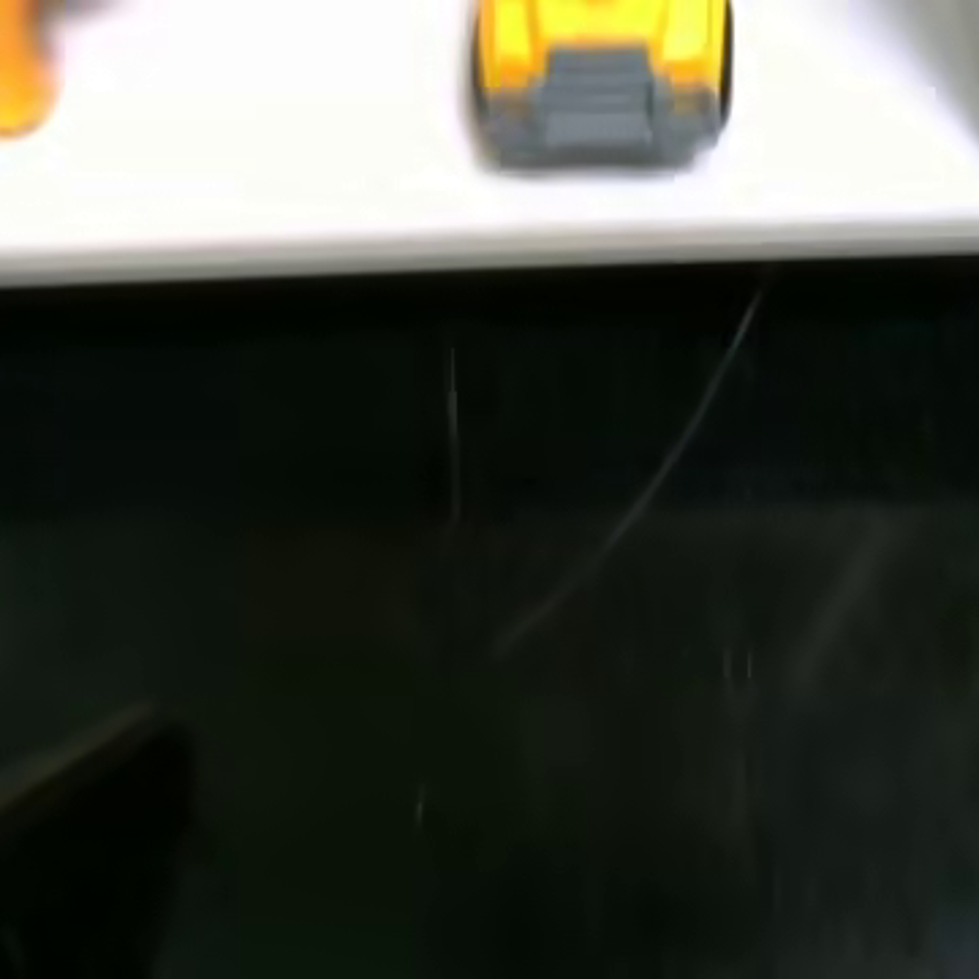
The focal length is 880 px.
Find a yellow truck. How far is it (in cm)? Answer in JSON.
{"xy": [602, 72], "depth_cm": 18.6}
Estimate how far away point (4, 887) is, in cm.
7.0
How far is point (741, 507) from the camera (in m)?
0.283
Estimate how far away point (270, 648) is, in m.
0.270
